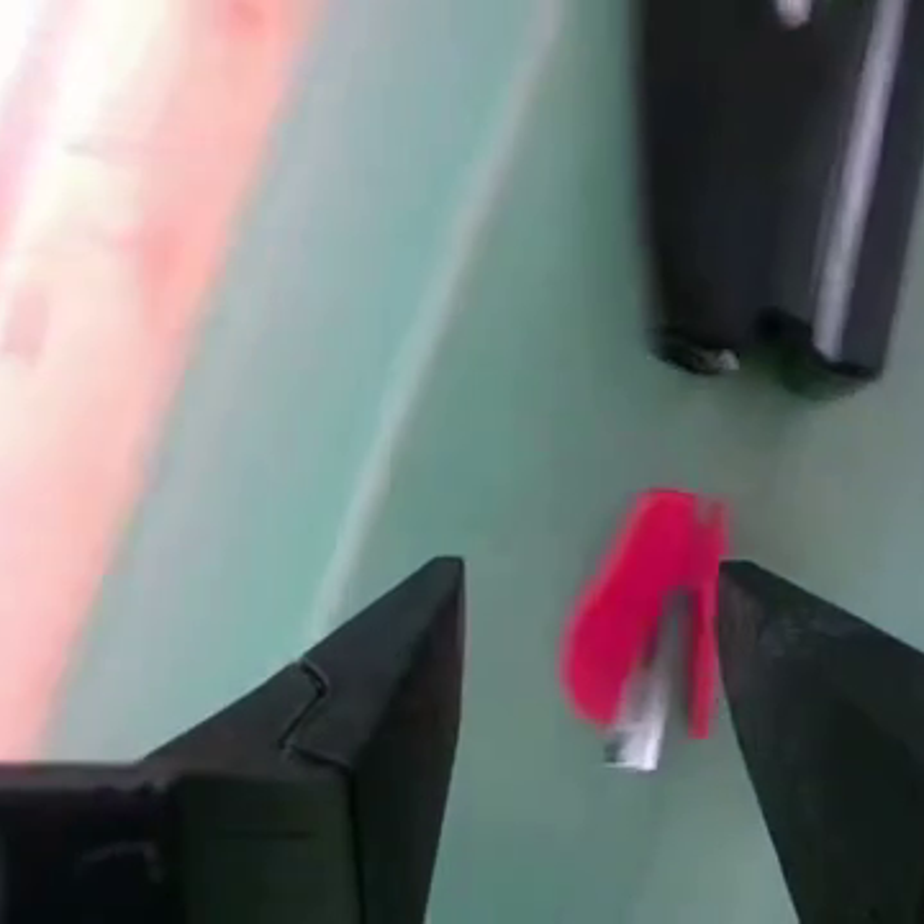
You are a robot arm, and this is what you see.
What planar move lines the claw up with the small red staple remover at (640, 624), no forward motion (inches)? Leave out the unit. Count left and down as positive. [-0.4, +0.8]
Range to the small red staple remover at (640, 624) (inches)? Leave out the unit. 5.8
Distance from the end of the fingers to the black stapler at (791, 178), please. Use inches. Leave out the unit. 2.8
